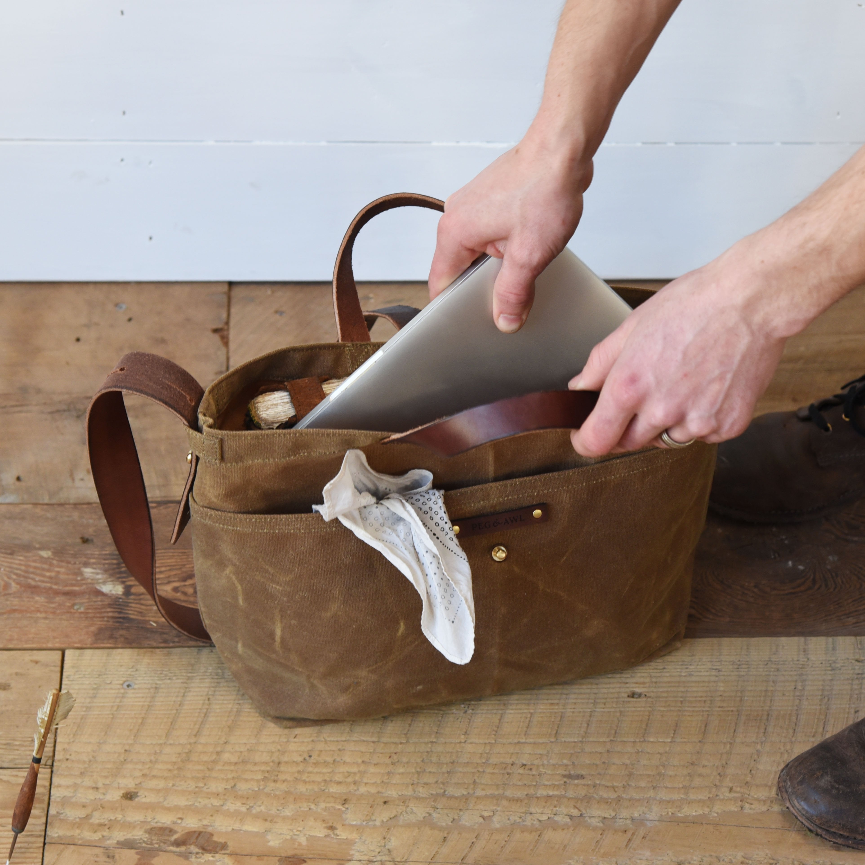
Let me check the distance from the silver laptop at 476,350 to the dotted pattern handkerchief at 409,545. Answer in inches. Format: JSON
=> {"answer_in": 5.4}
i need the depth for the dotted pattern handkerchief at 409,545
Answer in inches. Format: JSON
=> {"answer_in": 31.6}
What's the depth of the silver laptop in this frame? Answer in inches. Format: JSON
=> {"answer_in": 31.9}
